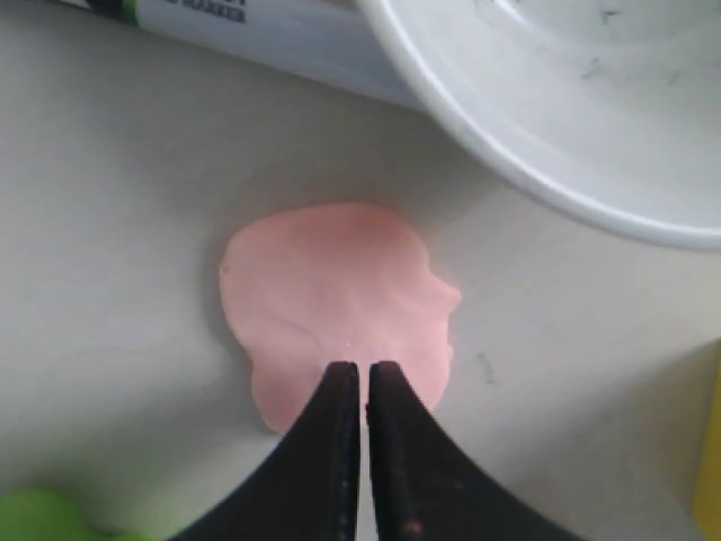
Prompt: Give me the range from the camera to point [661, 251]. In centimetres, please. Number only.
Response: 13.9

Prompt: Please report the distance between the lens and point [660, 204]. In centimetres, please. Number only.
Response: 8.3

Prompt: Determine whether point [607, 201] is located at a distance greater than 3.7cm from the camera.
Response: yes

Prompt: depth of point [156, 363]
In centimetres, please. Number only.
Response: 14.5

